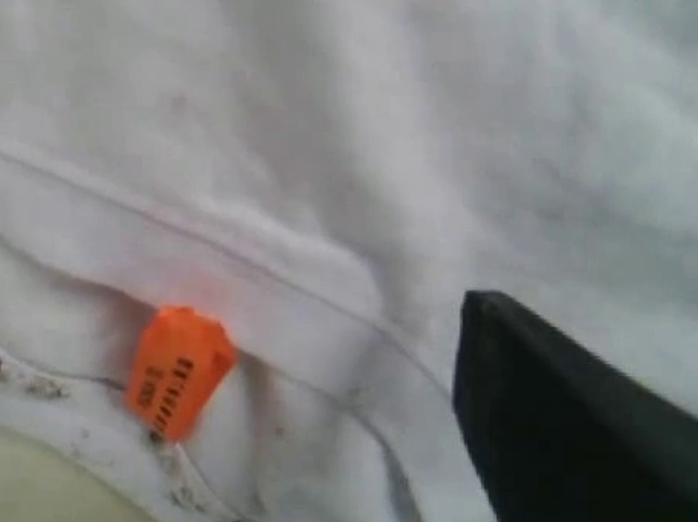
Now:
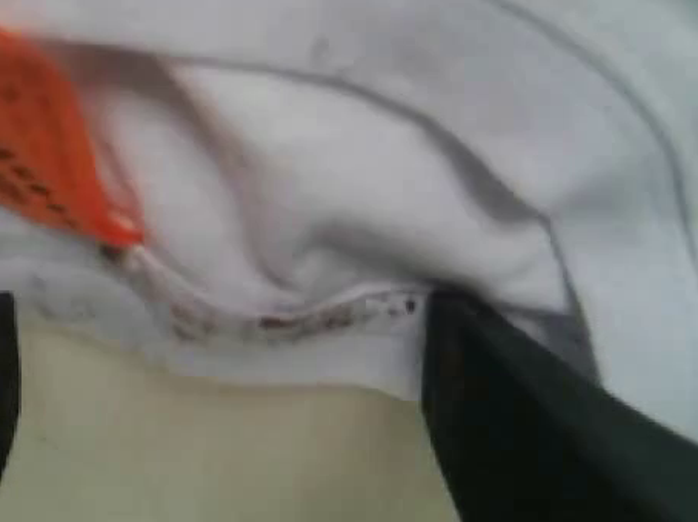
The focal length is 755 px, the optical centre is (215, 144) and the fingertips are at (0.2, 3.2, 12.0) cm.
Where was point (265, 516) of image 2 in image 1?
out of view
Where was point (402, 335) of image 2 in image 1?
out of view
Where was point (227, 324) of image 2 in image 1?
[212, 512]
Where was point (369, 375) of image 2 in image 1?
out of view
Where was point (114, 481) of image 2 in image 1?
out of view
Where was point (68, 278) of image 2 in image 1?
[110, 439]
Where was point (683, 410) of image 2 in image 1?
out of view
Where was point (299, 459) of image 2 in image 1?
out of view
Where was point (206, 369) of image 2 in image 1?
out of view
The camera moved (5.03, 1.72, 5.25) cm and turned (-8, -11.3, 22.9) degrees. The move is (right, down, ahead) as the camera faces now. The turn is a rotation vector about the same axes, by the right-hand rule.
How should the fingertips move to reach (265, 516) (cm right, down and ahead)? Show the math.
Match in image 1: out of view, so can't triangulate
Estimated depth ≈ 14.0 cm
Right of the camera = (x − centre x) × depth / focal length = (265 − 215) × 14.0 / 755 = 0.9 cm
Down from the camera = (y − centre y) × depth / focal length = (516 − 144) × 14.0 / 755 = 6.9 cm
Offset = (right, down, depth) − fingertips = (0.9, 6.9, 14.0) − (0.2, 3.2, 12.0) = (0.7, 3.7, 2.0) cm
Would the fingertips close on that exact spot? no
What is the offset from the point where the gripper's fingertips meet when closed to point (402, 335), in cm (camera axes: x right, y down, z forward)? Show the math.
Match in image 1: out of view, so can't triangulate
Estimated depth ≈ 10.3 cm
Right of the camera = (x − centre x) × depth / focal length = (402 − 215) × 10.3 / 755 = 2.6 cm
Down from the camera = (y − centre y) × depth / focal length = (335 − 144) × 10.3 / 755 = 2.6 cm
Offset = (right, down, depth) − fingertips = (2.6, 2.6, 10.3) − (0.2, 3.2, 12.0) = (2.4, -0.6, -1.7) cm
Would the fingertips close on that exact spot? maybe
